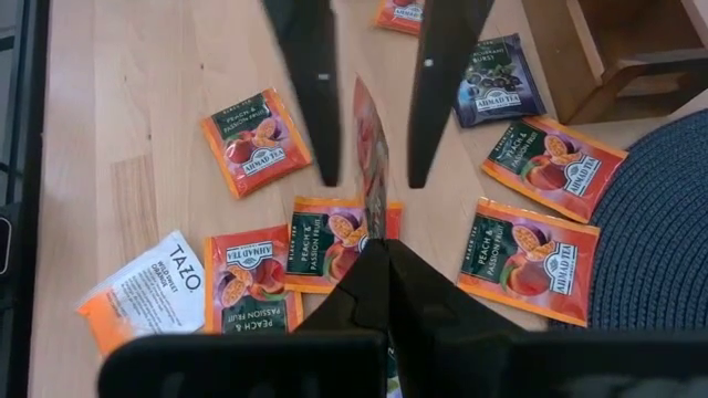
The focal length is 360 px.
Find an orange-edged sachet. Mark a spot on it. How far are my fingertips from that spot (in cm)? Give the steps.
Where the fingertips would meet: at (387, 258), depth ≈ 10.9 cm
Orange-edged sachet: at (551, 164), depth ≈ 25.1 cm
Ahead = object depth − fingertip depth = 25.1 − 10.9 = 14.2 cm
Right of the fingertips ≈ 12.8 cm
Down from the fingertips ≈ -4.1 cm
Straight-line distance = √(ahead² + right² + down²) = √(14.2² + 12.8² + (-4.1)²) = 19.6 cm
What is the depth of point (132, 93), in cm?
30.9
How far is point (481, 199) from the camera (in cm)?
25.1
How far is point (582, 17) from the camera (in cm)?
23.8
